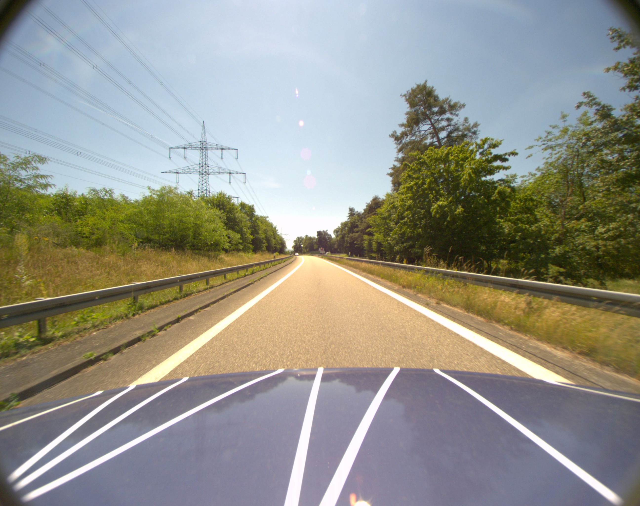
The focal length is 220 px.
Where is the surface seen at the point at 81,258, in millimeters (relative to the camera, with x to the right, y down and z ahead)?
(-9754, 104, 9142)

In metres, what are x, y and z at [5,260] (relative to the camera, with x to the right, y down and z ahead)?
(-9.60, 0.16, 6.83)

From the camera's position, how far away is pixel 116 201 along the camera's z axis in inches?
675

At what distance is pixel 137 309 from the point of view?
582 centimetres

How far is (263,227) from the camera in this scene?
6144 cm

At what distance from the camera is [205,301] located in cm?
758

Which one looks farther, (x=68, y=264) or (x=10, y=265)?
(x=68, y=264)

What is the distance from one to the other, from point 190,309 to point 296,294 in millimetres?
3823

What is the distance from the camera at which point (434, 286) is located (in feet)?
24.1

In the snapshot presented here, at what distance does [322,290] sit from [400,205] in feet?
24.4

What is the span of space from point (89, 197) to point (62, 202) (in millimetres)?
1288

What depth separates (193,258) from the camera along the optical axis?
15875 millimetres

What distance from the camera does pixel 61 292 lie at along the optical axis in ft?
21.5

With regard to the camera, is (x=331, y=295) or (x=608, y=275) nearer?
(x=331, y=295)

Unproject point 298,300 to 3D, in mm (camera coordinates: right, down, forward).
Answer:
(-788, 1567, 7781)

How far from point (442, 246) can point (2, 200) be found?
21.6 metres

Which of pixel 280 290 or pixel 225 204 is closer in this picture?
pixel 280 290

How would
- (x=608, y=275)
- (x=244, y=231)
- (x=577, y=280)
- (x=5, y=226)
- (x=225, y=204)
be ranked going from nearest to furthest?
(x=577, y=280), (x=5, y=226), (x=608, y=275), (x=225, y=204), (x=244, y=231)

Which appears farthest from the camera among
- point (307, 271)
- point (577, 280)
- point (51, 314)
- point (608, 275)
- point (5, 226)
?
point (307, 271)

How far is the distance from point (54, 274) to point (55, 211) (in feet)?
34.6

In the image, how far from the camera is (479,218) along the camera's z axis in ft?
33.5

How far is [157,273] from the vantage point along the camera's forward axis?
36.6ft

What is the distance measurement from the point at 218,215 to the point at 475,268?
24999 mm
